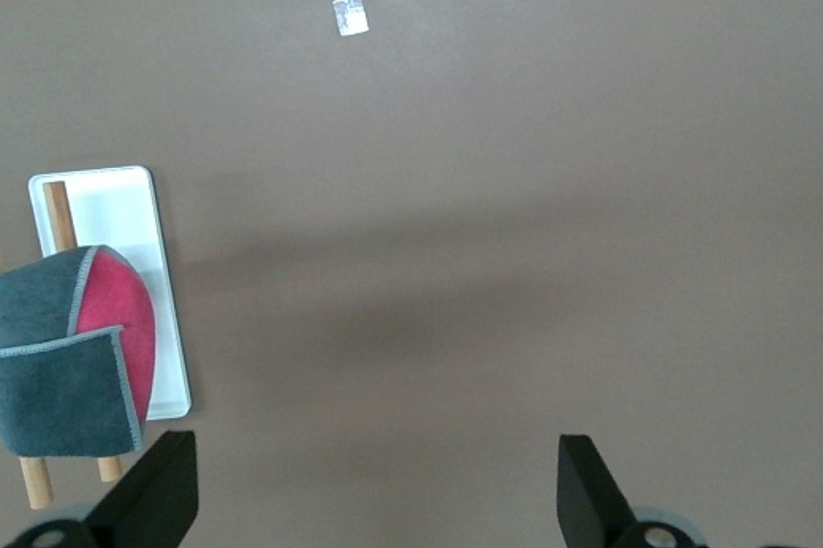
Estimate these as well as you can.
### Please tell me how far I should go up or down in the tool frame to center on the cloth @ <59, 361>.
Shift 2.7 in down.

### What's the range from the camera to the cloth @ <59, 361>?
17.3 in.

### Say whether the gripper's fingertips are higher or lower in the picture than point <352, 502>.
The gripper's fingertips are higher in the picture.

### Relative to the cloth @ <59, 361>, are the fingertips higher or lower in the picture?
In the picture, the fingertips appear lower than the cloth @ <59, 361>.

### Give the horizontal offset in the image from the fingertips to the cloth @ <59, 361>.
From here, 9.9 in to the left.

